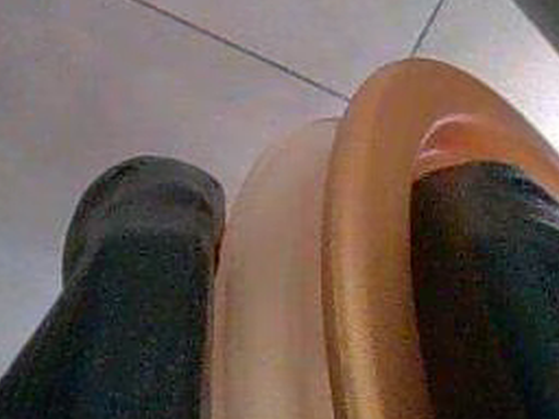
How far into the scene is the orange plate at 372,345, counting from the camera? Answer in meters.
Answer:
roughly 0.074 m
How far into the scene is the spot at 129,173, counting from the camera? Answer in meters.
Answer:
roughly 0.092 m
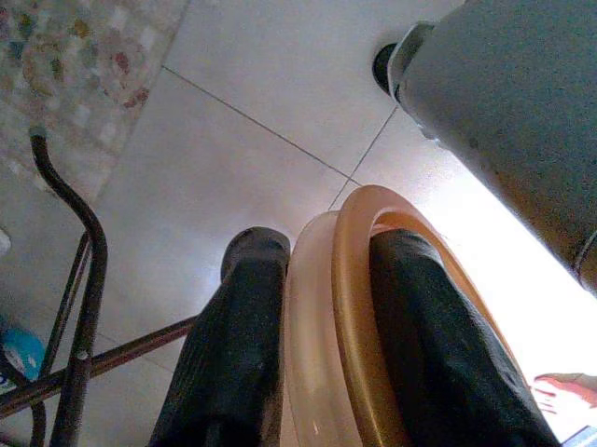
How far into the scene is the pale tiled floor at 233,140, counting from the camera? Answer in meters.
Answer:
roughly 0.609 m
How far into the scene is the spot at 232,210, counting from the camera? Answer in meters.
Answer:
roughly 0.653 m
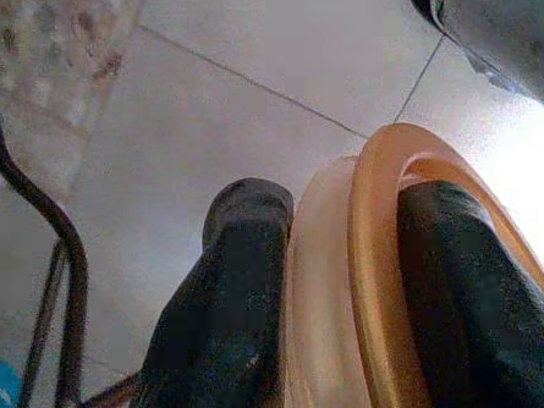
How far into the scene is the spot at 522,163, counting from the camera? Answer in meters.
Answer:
roughly 0.589 m
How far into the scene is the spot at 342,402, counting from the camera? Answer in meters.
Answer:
roughly 0.068 m
